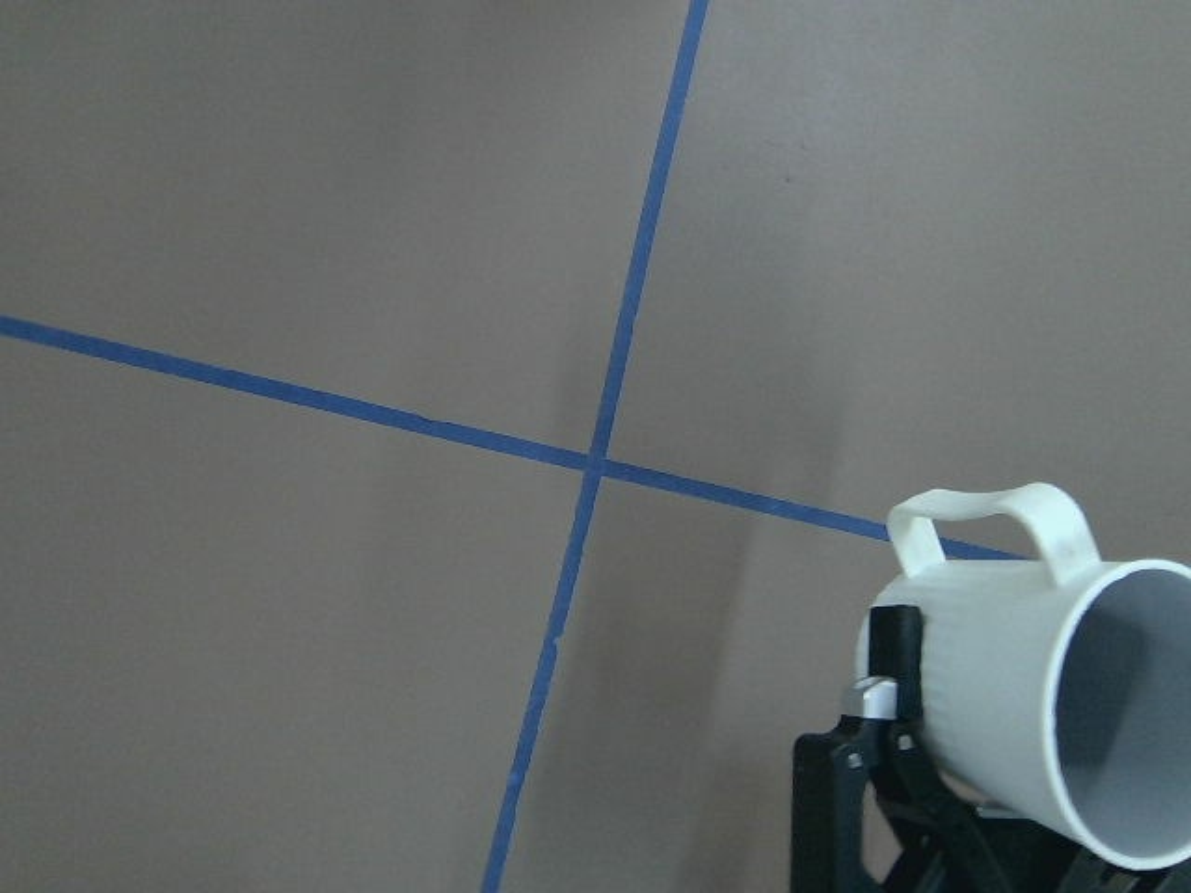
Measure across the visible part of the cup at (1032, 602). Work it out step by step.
Physical size ≈ 9.8 cm
Endpoints: (1032, 484), (1032, 817)
Size in pixels = 817 - 484 = 333 px
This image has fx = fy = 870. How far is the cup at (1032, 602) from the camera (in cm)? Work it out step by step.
Depth = focal length · physical size / size in pixels = 870 · 9.8 / 333 = 25.6 cm
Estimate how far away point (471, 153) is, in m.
0.477
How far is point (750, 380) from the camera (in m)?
0.501
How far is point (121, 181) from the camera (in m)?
0.455
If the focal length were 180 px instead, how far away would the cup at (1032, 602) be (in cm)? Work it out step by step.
Depth = focal length · physical size / size in pixels = 180 · 9.8 / 333 = 5.3 cm
